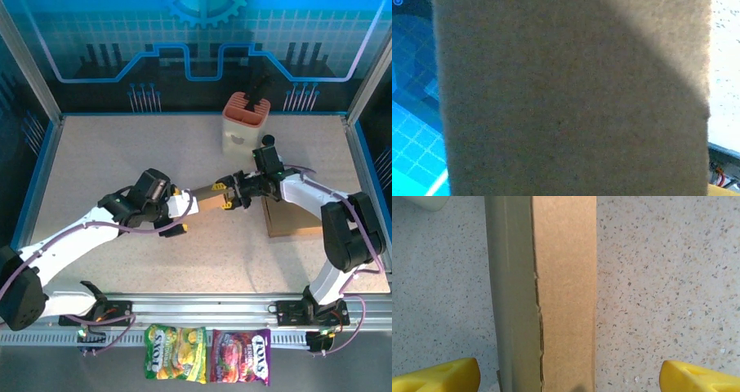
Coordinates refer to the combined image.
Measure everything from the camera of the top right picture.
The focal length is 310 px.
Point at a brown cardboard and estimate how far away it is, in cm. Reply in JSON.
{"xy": [574, 79], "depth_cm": 5.2}
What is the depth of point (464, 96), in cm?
5.0
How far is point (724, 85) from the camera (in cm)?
26.3
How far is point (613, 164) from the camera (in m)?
0.05
